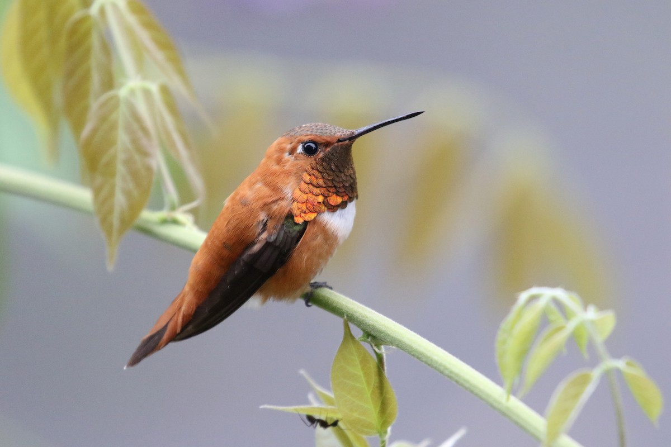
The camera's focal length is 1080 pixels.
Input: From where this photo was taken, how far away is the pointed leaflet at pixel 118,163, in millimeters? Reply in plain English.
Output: From the lens, the pointed leaflet at pixel 118,163 is about 206 millimeters away.
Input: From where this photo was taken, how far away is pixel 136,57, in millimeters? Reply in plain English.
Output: From the lens, pixel 136,57 is about 231 millimeters away.
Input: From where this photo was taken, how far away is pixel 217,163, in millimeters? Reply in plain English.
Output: From the lens, pixel 217,163 is about 301 millimeters away.
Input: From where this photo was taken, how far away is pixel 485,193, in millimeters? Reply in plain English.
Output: From the lens, pixel 485,193 is about 308 millimeters away.
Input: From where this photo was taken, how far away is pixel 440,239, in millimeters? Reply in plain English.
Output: From the lens, pixel 440,239 is about 296 millimeters away.
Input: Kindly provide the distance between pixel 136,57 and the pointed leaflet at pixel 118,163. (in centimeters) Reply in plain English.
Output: The straight-line distance between pixel 136,57 and the pointed leaflet at pixel 118,163 is 3.5 centimeters.
